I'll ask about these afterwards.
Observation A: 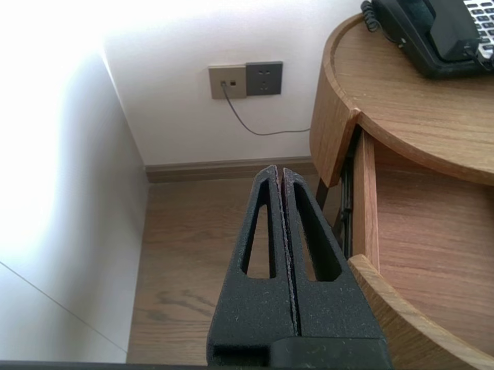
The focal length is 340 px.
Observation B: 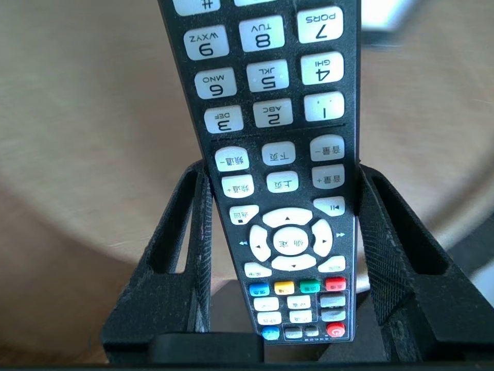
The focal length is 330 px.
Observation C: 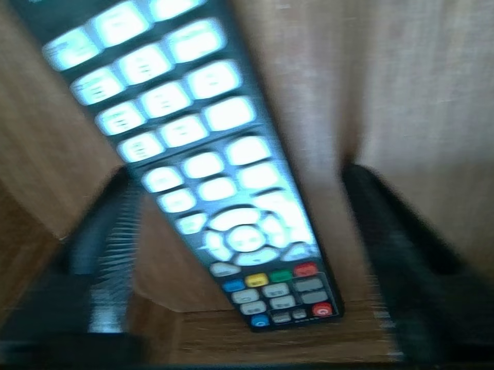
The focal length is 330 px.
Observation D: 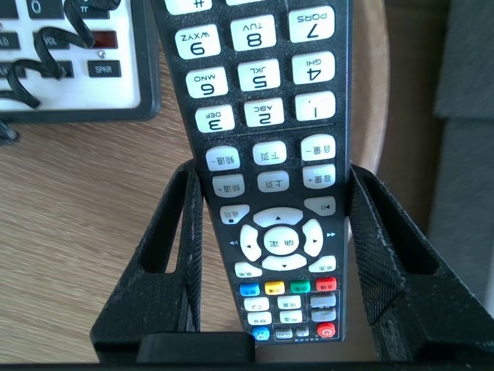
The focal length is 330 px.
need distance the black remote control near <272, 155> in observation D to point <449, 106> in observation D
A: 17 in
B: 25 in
B
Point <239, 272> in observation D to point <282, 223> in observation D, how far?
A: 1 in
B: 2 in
A
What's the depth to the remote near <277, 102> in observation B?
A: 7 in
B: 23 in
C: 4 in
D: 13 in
C
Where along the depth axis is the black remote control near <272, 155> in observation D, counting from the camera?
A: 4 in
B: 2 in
A
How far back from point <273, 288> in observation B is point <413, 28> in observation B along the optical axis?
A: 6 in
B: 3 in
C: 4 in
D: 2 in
B
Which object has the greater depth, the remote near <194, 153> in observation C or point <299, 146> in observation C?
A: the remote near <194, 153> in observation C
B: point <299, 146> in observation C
B
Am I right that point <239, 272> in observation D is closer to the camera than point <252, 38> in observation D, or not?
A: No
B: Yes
A
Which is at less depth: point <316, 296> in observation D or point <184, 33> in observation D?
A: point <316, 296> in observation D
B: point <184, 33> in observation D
B
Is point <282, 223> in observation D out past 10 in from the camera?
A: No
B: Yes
A
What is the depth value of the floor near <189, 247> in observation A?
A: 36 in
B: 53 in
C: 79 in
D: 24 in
A
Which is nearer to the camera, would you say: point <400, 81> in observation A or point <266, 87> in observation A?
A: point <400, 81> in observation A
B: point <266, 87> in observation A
A
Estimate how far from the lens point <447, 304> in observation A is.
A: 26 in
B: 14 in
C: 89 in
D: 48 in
B
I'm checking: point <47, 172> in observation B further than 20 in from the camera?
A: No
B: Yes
A
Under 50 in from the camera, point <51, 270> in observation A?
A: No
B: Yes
B
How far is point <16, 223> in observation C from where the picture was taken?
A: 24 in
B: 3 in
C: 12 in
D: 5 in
D
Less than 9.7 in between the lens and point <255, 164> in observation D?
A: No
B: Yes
B
